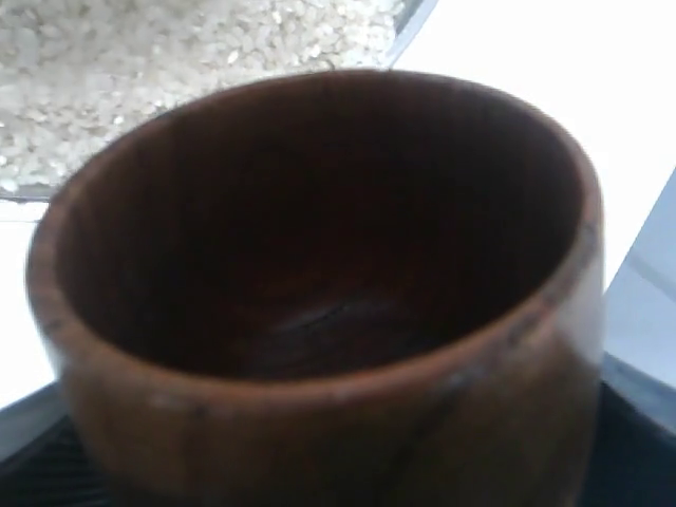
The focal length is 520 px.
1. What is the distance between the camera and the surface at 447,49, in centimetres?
22.8cm
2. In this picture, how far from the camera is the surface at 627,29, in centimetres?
27.5cm
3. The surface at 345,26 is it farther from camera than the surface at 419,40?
No
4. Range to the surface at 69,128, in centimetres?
14.3cm
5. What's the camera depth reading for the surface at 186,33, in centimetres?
14.4cm
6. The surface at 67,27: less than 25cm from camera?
Yes
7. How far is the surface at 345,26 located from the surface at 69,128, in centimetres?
8.7cm
